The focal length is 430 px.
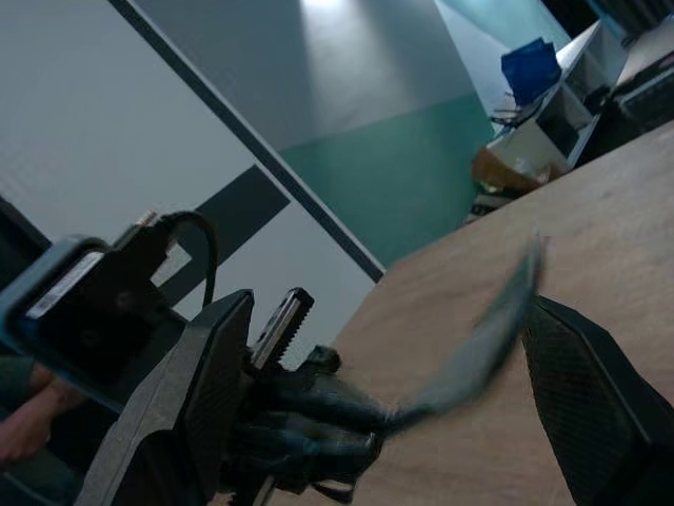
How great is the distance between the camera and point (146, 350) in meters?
0.172

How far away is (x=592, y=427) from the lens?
75mm

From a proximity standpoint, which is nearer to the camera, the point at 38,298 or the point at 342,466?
the point at 342,466

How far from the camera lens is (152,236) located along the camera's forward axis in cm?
19.0

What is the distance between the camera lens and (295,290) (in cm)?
20.0

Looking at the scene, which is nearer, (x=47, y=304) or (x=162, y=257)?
(x=47, y=304)

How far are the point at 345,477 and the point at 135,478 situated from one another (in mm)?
74

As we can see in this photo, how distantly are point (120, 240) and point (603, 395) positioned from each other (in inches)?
6.96

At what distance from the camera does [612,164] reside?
1.669ft

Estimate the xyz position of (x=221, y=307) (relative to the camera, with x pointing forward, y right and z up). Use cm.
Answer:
(9.8, -2.6, -1.2)

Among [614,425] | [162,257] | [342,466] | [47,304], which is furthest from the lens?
[162,257]

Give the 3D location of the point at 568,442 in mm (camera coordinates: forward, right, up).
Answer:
(82, 45, -37)

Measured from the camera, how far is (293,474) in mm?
128

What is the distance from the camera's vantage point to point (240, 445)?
0.459ft

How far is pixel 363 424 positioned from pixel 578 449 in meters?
0.059

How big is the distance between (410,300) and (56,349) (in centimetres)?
58.0

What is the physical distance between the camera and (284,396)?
0.146 m

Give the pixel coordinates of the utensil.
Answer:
(479, 337)
